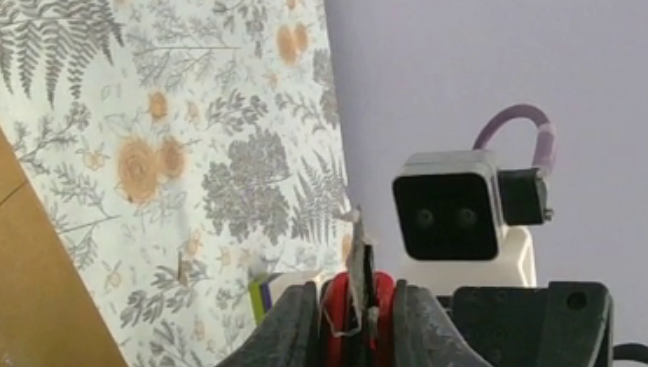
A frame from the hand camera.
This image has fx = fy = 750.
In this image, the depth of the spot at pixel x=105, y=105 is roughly 0.50m.
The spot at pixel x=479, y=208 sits 0.30m from the camera.
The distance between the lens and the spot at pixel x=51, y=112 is 0.46m.
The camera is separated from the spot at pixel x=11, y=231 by 0.21m.
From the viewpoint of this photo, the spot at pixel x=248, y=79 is 0.68m away.
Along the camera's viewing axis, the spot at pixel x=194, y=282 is 0.57m out.
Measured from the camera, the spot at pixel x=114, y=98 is 0.51m away.
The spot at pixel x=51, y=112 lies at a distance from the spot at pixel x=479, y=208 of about 0.28m.
